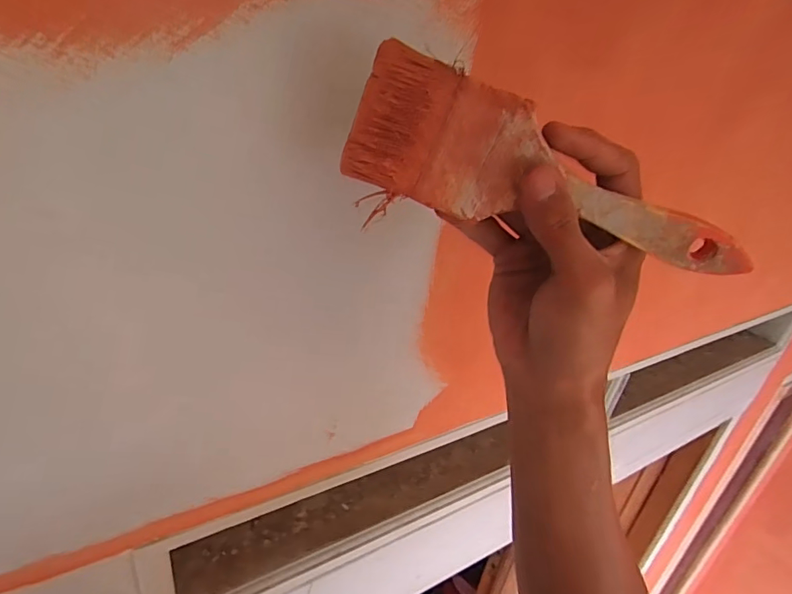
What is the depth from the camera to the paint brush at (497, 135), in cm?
23.4
